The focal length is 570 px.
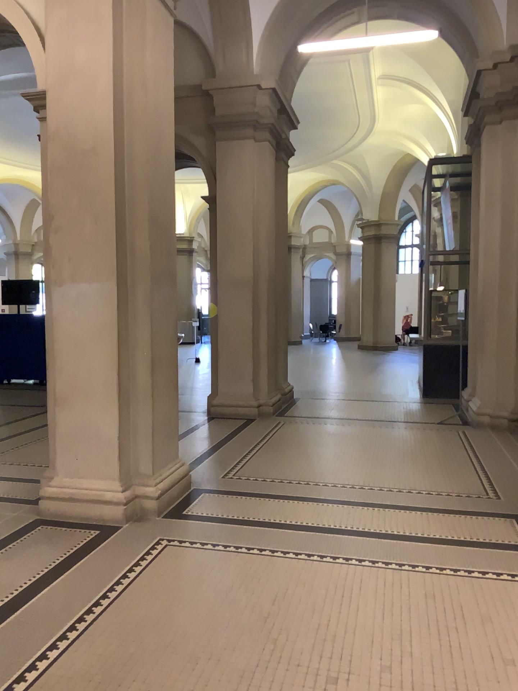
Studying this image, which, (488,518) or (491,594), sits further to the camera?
(488,518)

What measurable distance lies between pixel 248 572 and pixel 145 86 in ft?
11.3

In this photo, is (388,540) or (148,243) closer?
(388,540)

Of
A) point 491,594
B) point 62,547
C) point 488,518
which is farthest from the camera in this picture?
point 488,518

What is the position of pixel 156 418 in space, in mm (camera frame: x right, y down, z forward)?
(-782, 620, 4422)

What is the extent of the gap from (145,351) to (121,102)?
184cm

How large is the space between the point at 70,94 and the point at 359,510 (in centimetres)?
377

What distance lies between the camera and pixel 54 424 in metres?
4.36

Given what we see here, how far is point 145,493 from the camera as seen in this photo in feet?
14.1

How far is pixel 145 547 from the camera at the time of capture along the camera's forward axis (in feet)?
12.2

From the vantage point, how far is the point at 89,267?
13.9 ft

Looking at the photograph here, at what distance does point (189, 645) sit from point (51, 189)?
322 centimetres

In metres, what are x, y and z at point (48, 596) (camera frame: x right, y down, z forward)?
(-1.13, 1.39, 3.09)

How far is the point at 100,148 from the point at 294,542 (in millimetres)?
3086

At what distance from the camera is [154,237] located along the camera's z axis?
4277 mm

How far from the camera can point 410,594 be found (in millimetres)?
3135

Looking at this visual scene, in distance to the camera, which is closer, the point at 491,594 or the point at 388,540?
the point at 491,594

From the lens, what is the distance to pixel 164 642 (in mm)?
2668

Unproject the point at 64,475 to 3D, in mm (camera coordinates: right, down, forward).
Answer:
(-1460, 1036, 4336)

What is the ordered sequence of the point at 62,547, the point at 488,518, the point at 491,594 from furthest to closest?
the point at 488,518 → the point at 62,547 → the point at 491,594

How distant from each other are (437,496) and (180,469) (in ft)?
6.86

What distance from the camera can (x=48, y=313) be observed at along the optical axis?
4.32m

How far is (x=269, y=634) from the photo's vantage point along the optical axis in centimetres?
274
